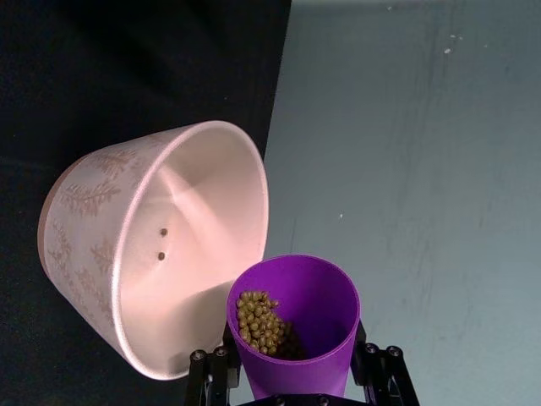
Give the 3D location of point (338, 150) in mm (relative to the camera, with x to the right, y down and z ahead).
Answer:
(135, -105, 655)

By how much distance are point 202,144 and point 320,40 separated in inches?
23.64

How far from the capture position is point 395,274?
0.60 meters

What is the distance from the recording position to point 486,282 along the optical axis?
0.55 m

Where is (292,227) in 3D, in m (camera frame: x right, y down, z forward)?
(0.045, 0.048, 0.684)

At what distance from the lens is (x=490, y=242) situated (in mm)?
548

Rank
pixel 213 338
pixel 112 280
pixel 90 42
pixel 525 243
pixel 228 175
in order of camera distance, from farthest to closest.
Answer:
pixel 525 243, pixel 228 175, pixel 213 338, pixel 90 42, pixel 112 280

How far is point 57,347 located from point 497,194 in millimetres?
624

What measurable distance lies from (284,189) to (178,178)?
18.79 inches

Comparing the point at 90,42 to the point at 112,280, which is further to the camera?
the point at 90,42

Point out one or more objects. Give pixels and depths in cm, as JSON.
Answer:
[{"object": "bowl", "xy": [85, 219], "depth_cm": 13.5}, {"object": "cup", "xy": [316, 297], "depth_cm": 15.5}]

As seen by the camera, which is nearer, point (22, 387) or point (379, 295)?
point (22, 387)

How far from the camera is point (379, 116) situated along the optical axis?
2.065 feet

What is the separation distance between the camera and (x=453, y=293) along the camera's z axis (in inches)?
22.21

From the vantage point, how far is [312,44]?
69.1 centimetres

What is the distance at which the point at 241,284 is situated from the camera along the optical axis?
0.490ft

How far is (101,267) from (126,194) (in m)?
0.03

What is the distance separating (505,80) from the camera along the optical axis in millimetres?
554
